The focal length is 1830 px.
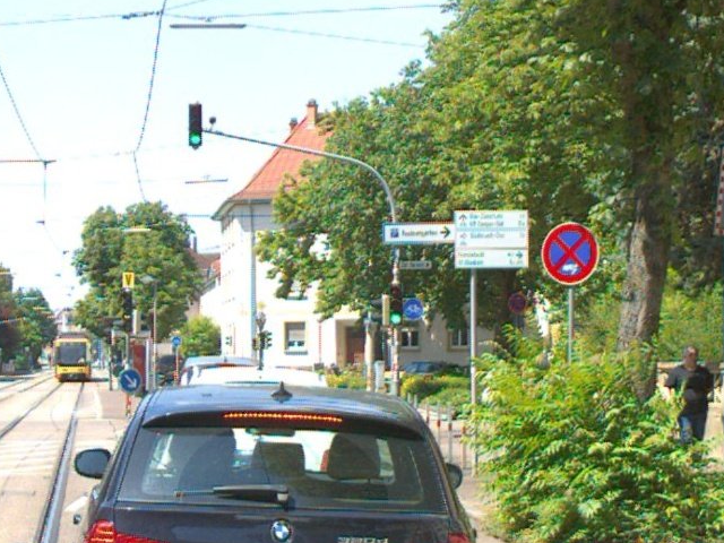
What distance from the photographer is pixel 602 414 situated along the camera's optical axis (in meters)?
16.8

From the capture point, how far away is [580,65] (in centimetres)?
1639

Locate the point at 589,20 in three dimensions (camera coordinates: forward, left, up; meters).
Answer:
(16.67, -2.03, 2.13)

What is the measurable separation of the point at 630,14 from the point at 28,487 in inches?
388

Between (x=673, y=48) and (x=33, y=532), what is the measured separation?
8.78m

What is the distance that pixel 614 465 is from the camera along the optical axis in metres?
16.2

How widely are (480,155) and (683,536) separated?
106 feet

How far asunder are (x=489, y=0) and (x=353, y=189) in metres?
13.8

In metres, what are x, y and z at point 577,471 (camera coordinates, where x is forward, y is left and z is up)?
(16.52, -1.93, -1.72)

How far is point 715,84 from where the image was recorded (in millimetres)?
19540

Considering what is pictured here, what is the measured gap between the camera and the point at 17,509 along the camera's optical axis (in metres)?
18.8

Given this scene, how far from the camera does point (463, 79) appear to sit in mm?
49332

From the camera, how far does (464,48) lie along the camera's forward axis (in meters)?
47.5

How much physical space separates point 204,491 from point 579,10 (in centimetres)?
1049

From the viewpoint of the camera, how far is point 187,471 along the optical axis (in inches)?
269

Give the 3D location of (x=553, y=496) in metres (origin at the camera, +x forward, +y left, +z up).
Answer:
(16.82, -1.74, -1.96)

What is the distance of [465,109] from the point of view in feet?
150
